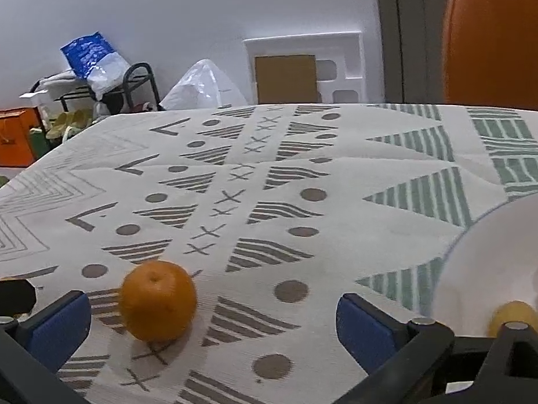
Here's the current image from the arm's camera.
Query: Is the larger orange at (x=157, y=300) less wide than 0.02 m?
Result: No.
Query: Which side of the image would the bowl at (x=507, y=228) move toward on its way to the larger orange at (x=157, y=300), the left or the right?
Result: left
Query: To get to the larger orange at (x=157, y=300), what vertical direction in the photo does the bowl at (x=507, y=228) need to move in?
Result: down
